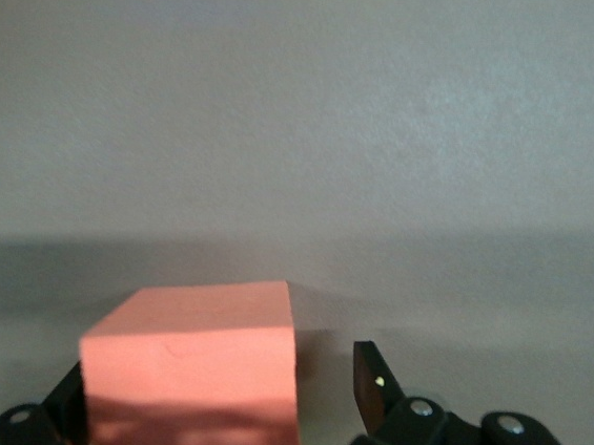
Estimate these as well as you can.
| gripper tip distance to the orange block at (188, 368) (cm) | 5.5 |
